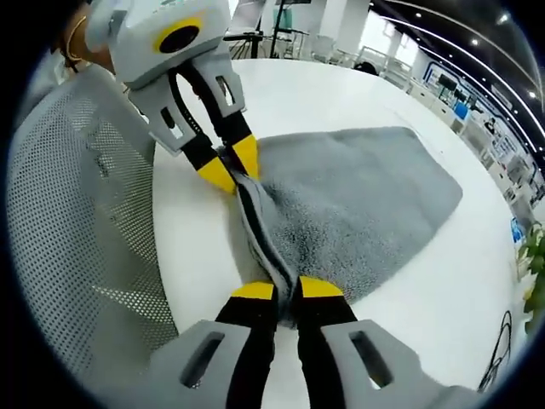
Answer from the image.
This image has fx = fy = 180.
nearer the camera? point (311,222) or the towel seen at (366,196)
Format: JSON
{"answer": "point (311,222)"}
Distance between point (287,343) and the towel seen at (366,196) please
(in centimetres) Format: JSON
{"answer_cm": 15.8}
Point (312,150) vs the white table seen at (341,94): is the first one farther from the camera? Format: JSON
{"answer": false}
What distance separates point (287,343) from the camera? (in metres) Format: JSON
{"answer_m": 0.100}
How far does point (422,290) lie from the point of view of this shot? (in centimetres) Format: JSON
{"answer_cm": 12.9}
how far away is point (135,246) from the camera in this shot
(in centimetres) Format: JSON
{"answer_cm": 11.6}
